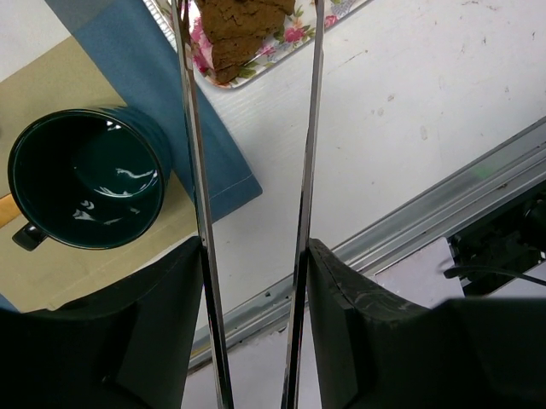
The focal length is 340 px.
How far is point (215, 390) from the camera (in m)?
0.388
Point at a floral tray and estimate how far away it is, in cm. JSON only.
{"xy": [300, 25], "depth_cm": 27.0}
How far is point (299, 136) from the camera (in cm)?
30.5
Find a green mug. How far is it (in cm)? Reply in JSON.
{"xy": [90, 169], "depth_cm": 27.2}
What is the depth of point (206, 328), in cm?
35.5
